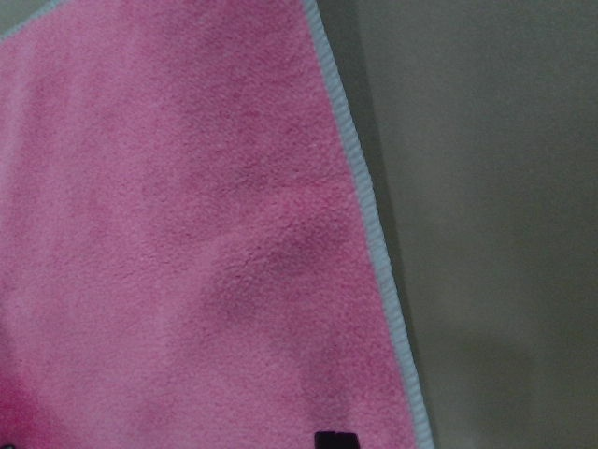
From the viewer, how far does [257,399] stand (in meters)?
0.177

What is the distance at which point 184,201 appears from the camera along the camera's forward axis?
182mm

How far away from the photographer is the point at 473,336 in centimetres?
14.9

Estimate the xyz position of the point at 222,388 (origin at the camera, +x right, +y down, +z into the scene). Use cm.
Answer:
(-3.2, 7.0, 18.3)

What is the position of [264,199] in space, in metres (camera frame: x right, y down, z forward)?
(-0.013, -0.009, 0.168)

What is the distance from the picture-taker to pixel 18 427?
0.796 ft

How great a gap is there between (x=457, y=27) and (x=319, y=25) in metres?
0.047

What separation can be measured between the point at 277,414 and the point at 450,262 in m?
0.092

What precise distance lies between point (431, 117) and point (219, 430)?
154mm

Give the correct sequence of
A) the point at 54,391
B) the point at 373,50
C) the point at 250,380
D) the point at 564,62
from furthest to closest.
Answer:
1. the point at 54,391
2. the point at 250,380
3. the point at 373,50
4. the point at 564,62

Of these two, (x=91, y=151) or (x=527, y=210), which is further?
(x=91, y=151)

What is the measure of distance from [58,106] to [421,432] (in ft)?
0.698

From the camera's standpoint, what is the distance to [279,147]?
6.48 inches

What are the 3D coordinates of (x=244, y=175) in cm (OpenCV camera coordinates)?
(-2.2, -1.9, 17.0)

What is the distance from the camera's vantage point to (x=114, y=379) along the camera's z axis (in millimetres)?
208

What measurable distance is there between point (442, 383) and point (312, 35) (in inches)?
5.26

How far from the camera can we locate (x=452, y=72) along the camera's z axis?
143 mm

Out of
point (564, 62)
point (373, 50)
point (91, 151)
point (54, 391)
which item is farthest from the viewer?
point (54, 391)

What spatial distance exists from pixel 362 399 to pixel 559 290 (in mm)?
78

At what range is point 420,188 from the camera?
0.150 m

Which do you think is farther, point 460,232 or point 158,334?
point 158,334

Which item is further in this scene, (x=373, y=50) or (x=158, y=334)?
(x=158, y=334)

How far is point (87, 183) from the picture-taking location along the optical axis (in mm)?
203
